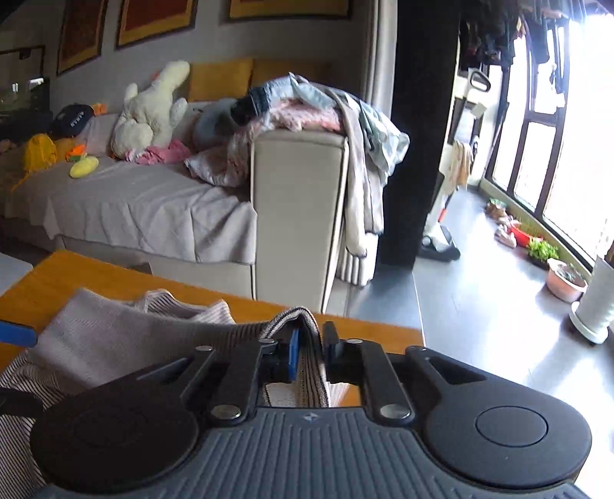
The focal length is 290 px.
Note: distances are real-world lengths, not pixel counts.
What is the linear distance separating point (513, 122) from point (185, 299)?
3.819 metres

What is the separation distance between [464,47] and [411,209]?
2.025 m

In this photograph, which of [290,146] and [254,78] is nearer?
[290,146]

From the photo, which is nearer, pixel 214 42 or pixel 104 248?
pixel 104 248

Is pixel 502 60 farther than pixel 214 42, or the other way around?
pixel 502 60

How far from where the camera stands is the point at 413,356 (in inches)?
3.19

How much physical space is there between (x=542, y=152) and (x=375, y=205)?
8.013ft

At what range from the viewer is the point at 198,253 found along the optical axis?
84.3 cm

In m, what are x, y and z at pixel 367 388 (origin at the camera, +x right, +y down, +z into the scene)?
(0.014, 0.032, 0.065)

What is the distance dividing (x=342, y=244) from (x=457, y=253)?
89.2 cm

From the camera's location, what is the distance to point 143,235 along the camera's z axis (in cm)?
85.3

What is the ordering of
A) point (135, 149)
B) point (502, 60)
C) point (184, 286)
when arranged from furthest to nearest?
point (502, 60) → point (135, 149) → point (184, 286)

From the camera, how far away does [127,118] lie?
1.210m

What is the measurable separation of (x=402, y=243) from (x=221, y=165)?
875 millimetres

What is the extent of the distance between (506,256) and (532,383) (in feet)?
3.868

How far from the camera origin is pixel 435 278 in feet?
4.570

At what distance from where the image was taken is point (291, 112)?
26.91 inches

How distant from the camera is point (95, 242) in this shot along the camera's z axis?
3.078 feet

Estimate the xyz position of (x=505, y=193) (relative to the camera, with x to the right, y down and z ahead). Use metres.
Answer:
(2.202, -0.753, 2.643)

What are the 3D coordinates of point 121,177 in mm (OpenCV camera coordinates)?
(-784, -342, 963)

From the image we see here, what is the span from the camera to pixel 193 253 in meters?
0.846

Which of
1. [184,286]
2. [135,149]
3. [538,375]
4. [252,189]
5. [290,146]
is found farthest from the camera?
[135,149]

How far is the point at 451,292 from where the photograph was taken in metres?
1.304
